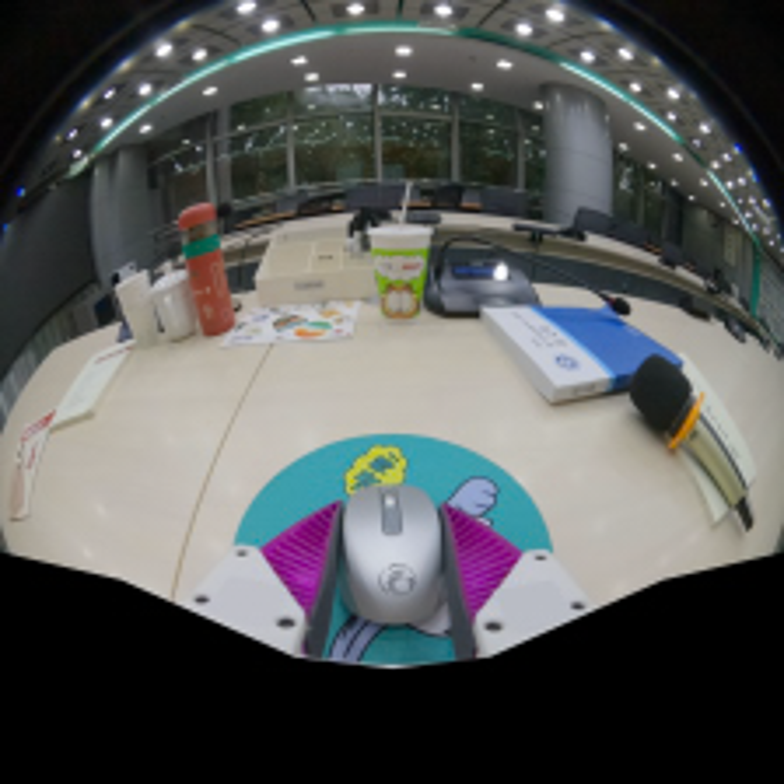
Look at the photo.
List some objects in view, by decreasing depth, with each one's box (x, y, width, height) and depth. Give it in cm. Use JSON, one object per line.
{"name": "beige organizer tray", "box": [256, 231, 118, 77], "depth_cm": 51.8}
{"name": "black desktop device", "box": [424, 245, 115, 73], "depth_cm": 46.6}
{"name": "white paper slip", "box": [276, 301, 84, 42], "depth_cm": 45.9}
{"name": "colorful sticker sheet", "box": [224, 301, 136, 45], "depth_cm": 45.5}
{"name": "white cup", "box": [150, 273, 46, 67], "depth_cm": 38.8}
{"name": "green paper cup", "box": [368, 224, 62, 98], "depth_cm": 36.5}
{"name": "red thermos bottle", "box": [178, 203, 56, 133], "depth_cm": 33.7}
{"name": "blue and white box", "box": [480, 304, 202, 98], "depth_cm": 32.5}
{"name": "teal mouse pad", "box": [234, 434, 319, 231], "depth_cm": 22.6}

